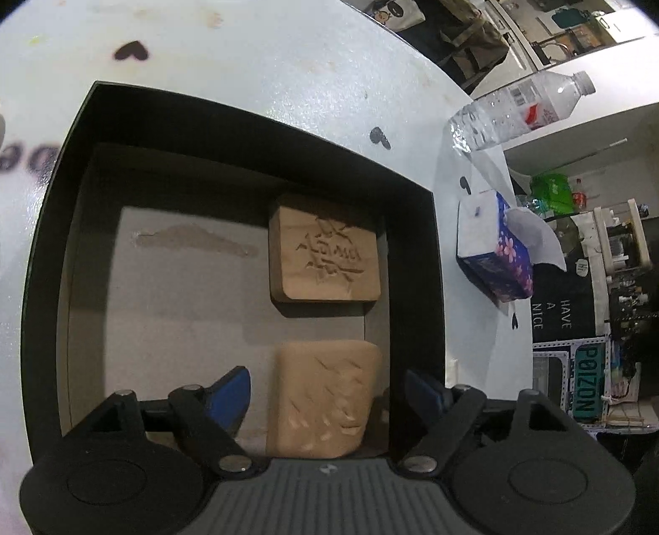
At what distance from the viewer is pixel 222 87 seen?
194mm

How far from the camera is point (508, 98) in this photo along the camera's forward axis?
312 mm

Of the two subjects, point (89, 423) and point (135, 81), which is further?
point (135, 81)

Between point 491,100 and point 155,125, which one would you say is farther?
point 491,100

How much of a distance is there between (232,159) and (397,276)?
0.13 m

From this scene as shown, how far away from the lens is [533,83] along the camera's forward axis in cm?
28.1

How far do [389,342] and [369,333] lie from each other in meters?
0.02

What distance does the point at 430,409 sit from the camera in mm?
108

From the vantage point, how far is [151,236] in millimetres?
148

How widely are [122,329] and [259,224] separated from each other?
10.0cm

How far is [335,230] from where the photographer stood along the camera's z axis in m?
0.20

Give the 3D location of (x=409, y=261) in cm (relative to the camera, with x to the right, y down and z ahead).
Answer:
(5.1, -0.4, 19.8)

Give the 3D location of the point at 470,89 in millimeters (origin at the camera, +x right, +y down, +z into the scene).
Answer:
(541, -708, 989)

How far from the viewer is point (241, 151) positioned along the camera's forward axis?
5.77 inches

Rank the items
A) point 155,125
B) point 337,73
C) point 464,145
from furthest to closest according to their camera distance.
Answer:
point 464,145 > point 337,73 > point 155,125

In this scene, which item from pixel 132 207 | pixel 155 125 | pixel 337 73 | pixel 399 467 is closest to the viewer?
pixel 399 467

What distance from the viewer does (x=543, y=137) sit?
1243 millimetres

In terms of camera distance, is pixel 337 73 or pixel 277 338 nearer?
pixel 277 338

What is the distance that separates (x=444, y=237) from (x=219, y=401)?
0.28 metres

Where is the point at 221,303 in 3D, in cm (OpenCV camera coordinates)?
(-6.0, 1.9, 16.5)

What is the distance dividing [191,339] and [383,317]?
0.408ft

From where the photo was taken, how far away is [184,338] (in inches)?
5.85

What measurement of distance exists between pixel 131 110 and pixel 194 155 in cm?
4.5
